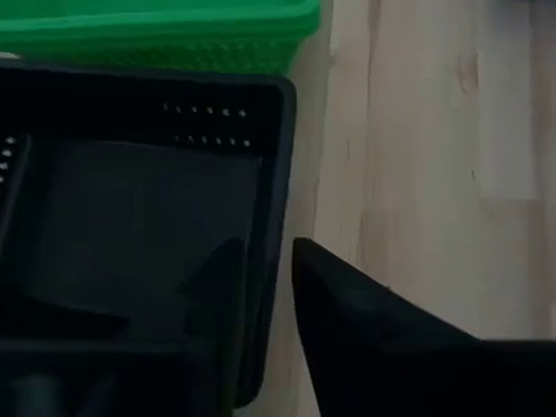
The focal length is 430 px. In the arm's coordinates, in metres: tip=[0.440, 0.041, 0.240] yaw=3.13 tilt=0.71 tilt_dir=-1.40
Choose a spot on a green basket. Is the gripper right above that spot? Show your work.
Green basket: at (169, 30)
Spot straight below the gripper: (299, 312)
Gap right in the image ≈ -0.040 m
Gap up in the image ≈ 0.094 m
Image right, in the arm's axes = (cos(yaw), sin(yaw)) = (cos(3.13), sin(3.13)) = (-1.000, 0.012)
Image up, in the arm's axes = (-sin(yaw), cos(yaw)) = (-0.012, -1.000)
Move = gap right * image right + gap up * image up = -0.040 * (-1.000, 0.012) + 0.094 * (-0.012, -1.000) = (0.039, -0.094) m
New position = tip + move = (0.440, 0.041) + (0.039, -0.094) = (0.479, -0.053) m
Length of the move = sqrt(0.039^2 + (-0.094)^2) = 0.102 m
Lined up (within 0.02 m)? 0.102 >= 0.02, so no
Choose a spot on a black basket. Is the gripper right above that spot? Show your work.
Black basket: at (90, 177)
Spot straight below the gripper: (299, 312)
Gap right in the image ≈ -0.099 m
Gap up in the image ≈ 0.059 m
Image right, in the arm's axes = (cos(yaw), sin(yaw)) = (cos(3.13), sin(3.13)) = (-1.000, 0.012)
Image up, in the arm's axes = (-sin(yaw), cos(yaw)) = (-0.012, -1.000)
Move = gap right * image right + gap up * image up = -0.099 * (-1.000, 0.012) + 0.059 * (-0.012, -1.000) = (0.098, -0.060) m
New position = tip + move = (0.440, 0.041) + (0.098, -0.060) = (0.538, -0.019) m
Length of the move = sqrt(0.098^2 + (-0.060)^2) = 0.115 m
Lined up (within 0.02 m)? 0.115 >= 0.02, so no
